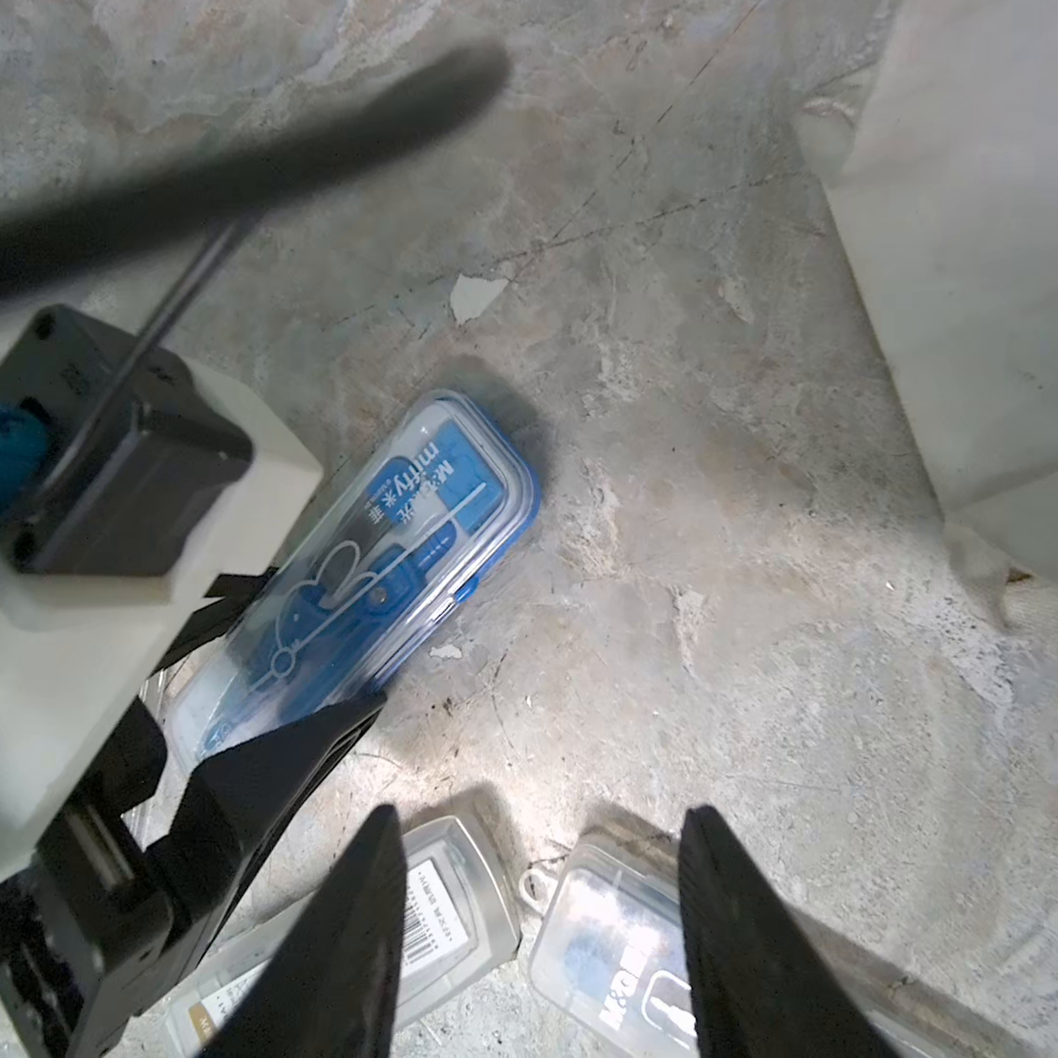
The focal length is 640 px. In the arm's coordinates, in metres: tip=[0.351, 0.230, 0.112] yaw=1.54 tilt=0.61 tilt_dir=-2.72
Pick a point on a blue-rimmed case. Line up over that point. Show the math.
Blue-rimmed case: at (441, 502)
Spot straight below the gripper: (630, 685)
Error right in the image: about -0.057 m
Error up in the image: about 0.051 m
Image right, in the arm's axes = (cos(yaw), sin(yaw)) = (cos(1.54), sin(1.54)) = (0.031, 1.000)
Image up, in the arm's axes = (-sin(yaw), cos(yaw)) = (-1.000, 0.031)
Move = error right * image right + error up * image up = -0.057 * (0.031, 1.000) + 0.051 * (-1.000, 0.031) = (-0.053, -0.055) m
Goal = tip + move = (0.351, 0.230) + (-0.053, -0.055) = (0.298, 0.175) m
Length of the move = sqrt((-0.053)^2 + (-0.055)^2) = 0.076 m
Lined up to begin with (within 0.02 m)? 0.076 >= 0.02, so no
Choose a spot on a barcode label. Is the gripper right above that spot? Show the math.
Barcode label: at (434, 928)
Spot straight below the gripper: (630, 685)
Error right in the image: about -0.064 m
Error up in the image: about -0.076 m
Image right, in the arm's axes = (cos(yaw), sin(yaw)) = (cos(1.54), sin(1.54)) = (0.031, 1.000)
Image up, in the arm's axes = (-sin(yaw), cos(yaw)) = (-1.000, 0.031)
Move = error right * image right + error up * image up = -0.064 * (0.031, 1.000) + (-0.076) * (-1.000, 0.031) = (0.074, -0.066) m
Goal = tip + move = (0.351, 0.230) + (0.074, -0.066) = (0.425, 0.164) m
Length of the move = sqrt(0.074^2 + (-0.066)^2) = 0.099 m
Lined up (within 0.02 m)? 0.099 >= 0.02, so no
